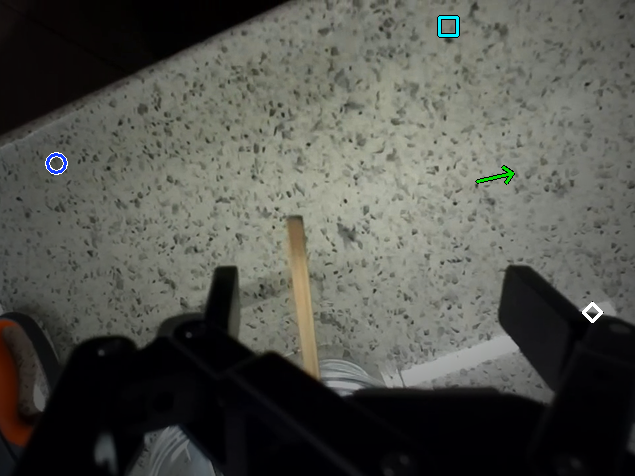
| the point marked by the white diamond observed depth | 26 centimeters |
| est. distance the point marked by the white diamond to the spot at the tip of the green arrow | 8 centimeters |
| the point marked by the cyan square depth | 25 centimeters |
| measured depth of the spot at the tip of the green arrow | 25 centimeters |
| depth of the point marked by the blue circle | 26 centimeters |
